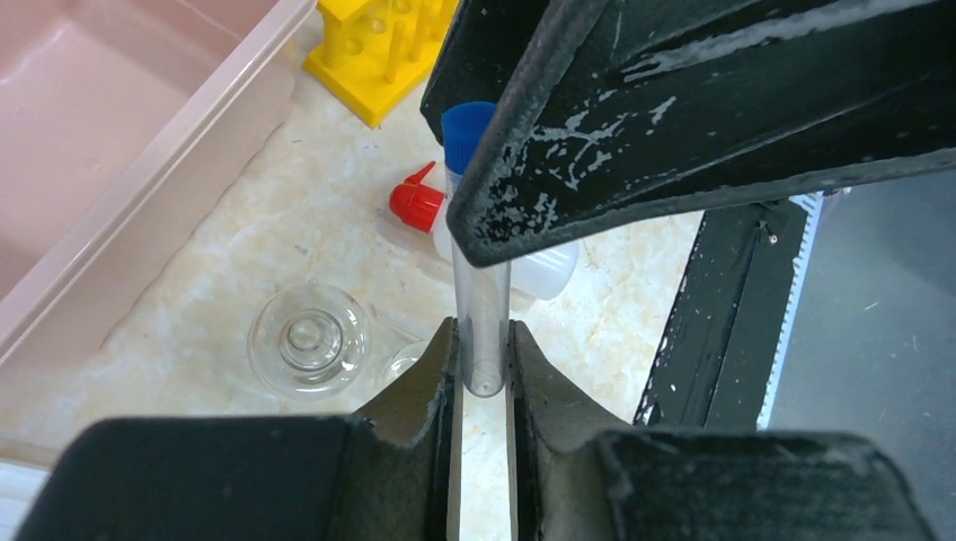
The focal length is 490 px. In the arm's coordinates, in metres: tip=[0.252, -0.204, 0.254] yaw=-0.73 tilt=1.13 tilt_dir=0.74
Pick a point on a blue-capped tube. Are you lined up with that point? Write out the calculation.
Blue-capped tube: pixel (479, 295)
Spot straight below the gripper: (420, 372)
Offset right in the picture ≈ -0.011 m, ignoring height (the point only appears right of the landing spot because of the viewpoint)
Offset up in the picture ≈ 0.003 m
Picture right, in the arm's axes = (cos(yaw), sin(yaw)) = (cos(-0.73), sin(-0.73)) = (0.745, -0.667)
Picture up, in the arm's axes = (-sin(yaw), cos(yaw)) = (0.667, 0.745)
Move = offset right * picture right + offset up * picture up = -0.011 * (0.745, -0.667) + 0.003 * (0.667, 0.745) = (-0.006, 0.010) m
Goal = tip + move = (0.252, -0.204) + (-0.006, 0.010) = (0.246, -0.194) m
Distance to move = sqrt((-0.006)^2 + 0.010^2) = 0.012 m
Lined up (within 0.02 m)? 0.012 < 0.02, so yes
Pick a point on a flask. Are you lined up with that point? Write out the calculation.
Flask: pixel (308, 339)
Spot straight below the gripper: (420, 372)
Offset right in the picture ≈ -0.082 m
Offset up in the picture ≈ 0.020 m
Picture right, in the arm's axes = (cos(yaw), sin(yaw)) = (cos(-0.73), sin(-0.73)) = (0.745, -0.667)
Picture up, in the arm's axes = (-sin(yaw), cos(yaw)) = (0.667, 0.745)
Move = offset right * picture right + offset up * picture up = -0.082 * (0.745, -0.667) + 0.020 * (0.667, 0.745) = (-0.048, 0.070) m
Goal = tip + move = (0.252, -0.204) + (-0.048, 0.070) = (0.204, -0.134) m
Distance to move = sqrt((-0.048)^2 + 0.070^2) = 0.085 m
Lined up (within 0.02 m)? 0.085 >= 0.02, so no
